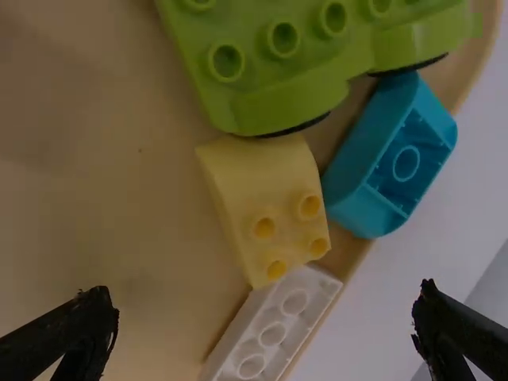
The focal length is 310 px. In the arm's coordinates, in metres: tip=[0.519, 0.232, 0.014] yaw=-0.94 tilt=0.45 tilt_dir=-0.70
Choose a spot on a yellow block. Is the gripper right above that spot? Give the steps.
Yellow block: at (239, 186)
Where the gripper would land: (249, 287)
Offset right in the image ~ -0.002 m
Offset up in the image ~ 0.036 m
Image right, in the arm's axes = (cos(yaw), sin(yaw)) = (cos(-0.94), sin(-0.94)) = (0.590, -0.808)
Image up, in the arm's axes = (-sin(yaw), cos(yaw)) = (0.808, 0.590)
Move = offset right * image right + offset up * image up = -0.002 * (0.590, -0.808) + 0.036 * (0.808, 0.590) = (0.028, 0.023) m
Target = tip + move = (0.519, 0.232) + (0.028, 0.023) = (0.547, 0.255) m
Length of the move = sqrt(0.028**2 + 0.023**2) = 0.036 m
Lined up (within 0.02 m)? 0.036 >= 0.02, so no
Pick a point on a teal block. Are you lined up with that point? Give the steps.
Teal block: at (365, 159)
Where the gripper would land: (249, 287)
Offset right in the image ~ 0.043 m
Offset up in the image ~ 0.039 m
Image right, in the arm's axes = (cos(yaw), sin(yaw)) = (cos(-0.94), sin(-0.94)) = (0.590, -0.808)
Image up, in the arm's axes = (-sin(yaw), cos(yaw)) = (0.808, 0.590)
Move = offset right * image right + offset up * image up = 0.043 * (0.590, -0.808) + 0.039 * (0.808, 0.590) = (0.057, -0.012) m
Target = tip + move = (0.519, 0.232) + (0.057, -0.012) = (0.576, 0.220) m
Length of the move = sqrt(0.057**2 + (-0.012)**2) = 0.058 m
Lined up (within 0.02 m)? 0.058 >= 0.02, so no
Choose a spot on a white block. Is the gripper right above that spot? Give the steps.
White block: at (270, 318)
Where the gripper would land: (249, 287)
Offset right in the image ~ 0.011 m
Offset up in the image ~ -0.023 m
Image right, in the arm's axes = (cos(yaw), sin(yaw)) = (cos(-0.94), sin(-0.94)) = (0.590, -0.808)
Image up, in the arm's axes = (-sin(yaw), cos(yaw)) = (0.808, 0.590)
Move = offset right * image right + offset up * image up = 0.011 * (0.590, -0.808) + (-0.023) * (0.808, 0.590) = (-0.012, -0.022) m
Target = tip + move = (0.519, 0.232) + (-0.012, -0.022) = (0.507, 0.210) m
Length of the move = sqrt((-0.012)**2 + (-0.022)**2) = 0.025 m
Lined up (within 0.02 m)? 0.025 >= 0.02, so no
